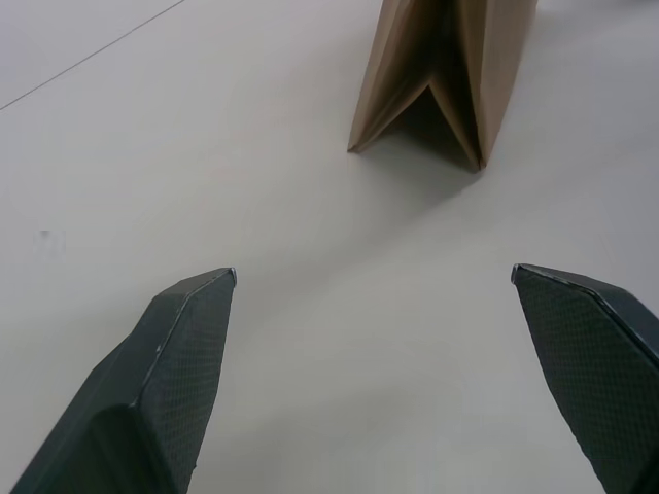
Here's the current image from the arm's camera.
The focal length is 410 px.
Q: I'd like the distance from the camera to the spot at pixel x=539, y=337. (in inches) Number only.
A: 3.5
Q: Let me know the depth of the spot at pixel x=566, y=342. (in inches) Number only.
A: 3.1
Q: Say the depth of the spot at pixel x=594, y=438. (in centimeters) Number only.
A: 7.1
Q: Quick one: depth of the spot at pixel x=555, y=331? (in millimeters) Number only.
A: 83
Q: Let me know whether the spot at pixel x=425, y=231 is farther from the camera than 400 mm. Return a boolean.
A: False
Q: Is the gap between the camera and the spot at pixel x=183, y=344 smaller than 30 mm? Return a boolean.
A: False
